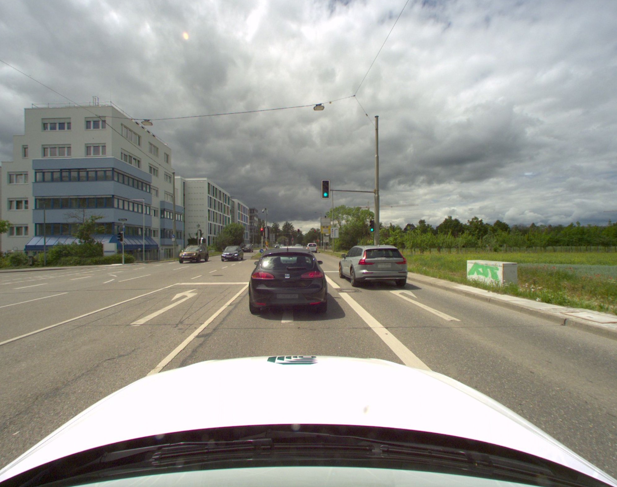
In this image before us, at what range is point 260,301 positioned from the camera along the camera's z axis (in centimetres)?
614

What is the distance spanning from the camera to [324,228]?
67829mm

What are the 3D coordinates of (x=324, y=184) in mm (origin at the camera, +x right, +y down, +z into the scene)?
(1046, -4211, 21691)

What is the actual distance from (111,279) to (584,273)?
23.6 meters

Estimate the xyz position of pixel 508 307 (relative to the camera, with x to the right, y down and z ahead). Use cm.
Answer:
(445, 141, 709)

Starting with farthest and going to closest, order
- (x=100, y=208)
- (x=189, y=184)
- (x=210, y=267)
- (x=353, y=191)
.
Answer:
(x=189, y=184) > (x=100, y=208) > (x=353, y=191) > (x=210, y=267)

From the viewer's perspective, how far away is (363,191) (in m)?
22.4

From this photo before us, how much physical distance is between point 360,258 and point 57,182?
46192 millimetres

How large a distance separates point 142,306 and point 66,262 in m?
29.3

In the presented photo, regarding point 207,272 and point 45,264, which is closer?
point 207,272

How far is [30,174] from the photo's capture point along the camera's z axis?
38945mm

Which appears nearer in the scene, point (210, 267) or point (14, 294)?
point (14, 294)

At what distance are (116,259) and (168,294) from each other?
25.9m

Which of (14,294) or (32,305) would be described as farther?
(14,294)

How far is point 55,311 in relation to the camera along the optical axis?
7014 mm

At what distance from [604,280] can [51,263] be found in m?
41.1

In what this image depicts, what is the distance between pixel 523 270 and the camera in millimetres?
18133

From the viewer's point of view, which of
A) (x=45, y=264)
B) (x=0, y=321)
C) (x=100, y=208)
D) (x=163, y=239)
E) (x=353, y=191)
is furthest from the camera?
(x=163, y=239)

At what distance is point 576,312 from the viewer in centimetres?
604

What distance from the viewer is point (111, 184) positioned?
3840 centimetres

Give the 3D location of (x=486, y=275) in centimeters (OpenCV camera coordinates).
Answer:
(641, 117, 1142)

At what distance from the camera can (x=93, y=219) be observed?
3102cm

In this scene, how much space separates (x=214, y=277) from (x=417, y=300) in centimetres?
959
